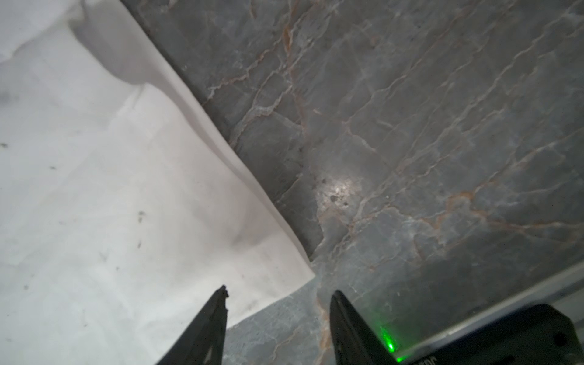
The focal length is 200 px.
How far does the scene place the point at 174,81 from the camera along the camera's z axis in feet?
0.313

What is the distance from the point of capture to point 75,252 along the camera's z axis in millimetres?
113

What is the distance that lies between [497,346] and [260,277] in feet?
0.511

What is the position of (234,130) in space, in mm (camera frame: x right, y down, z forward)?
(-24, -24, 102)

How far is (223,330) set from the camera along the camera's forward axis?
87mm

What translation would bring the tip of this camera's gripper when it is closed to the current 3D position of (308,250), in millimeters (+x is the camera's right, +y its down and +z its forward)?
(15, -13, 25)

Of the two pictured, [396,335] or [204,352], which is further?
[396,335]

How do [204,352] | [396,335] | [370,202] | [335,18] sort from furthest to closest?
[396,335], [370,202], [335,18], [204,352]

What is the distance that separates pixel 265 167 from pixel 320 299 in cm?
8.6

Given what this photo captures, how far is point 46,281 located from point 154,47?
13.6 cm

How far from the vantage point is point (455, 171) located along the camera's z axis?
0.110m

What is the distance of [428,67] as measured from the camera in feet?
0.318

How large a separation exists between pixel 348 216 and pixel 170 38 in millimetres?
119

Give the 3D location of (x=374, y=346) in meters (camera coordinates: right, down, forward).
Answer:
(0.028, 0.046, 0.062)

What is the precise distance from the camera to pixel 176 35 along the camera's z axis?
9.1 centimetres

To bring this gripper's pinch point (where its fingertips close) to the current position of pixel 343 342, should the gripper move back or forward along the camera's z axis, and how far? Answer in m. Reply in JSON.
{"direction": "back", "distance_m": 0.019}

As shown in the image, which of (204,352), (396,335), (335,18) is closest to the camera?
(204,352)

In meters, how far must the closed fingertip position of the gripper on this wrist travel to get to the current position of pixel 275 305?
0.041

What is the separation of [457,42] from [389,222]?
8.7 centimetres

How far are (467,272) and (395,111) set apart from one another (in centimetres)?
10.5

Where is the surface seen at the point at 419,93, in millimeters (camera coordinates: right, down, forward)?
(67, -41, 100)

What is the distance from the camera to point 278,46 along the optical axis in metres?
0.093

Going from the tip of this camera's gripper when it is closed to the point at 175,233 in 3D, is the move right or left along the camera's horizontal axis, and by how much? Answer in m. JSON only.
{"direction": "left", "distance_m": 0.060}

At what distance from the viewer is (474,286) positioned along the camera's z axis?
0.128 metres

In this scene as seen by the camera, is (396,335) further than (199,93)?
Yes

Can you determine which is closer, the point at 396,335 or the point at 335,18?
the point at 335,18

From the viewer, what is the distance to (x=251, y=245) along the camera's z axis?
0.118 meters
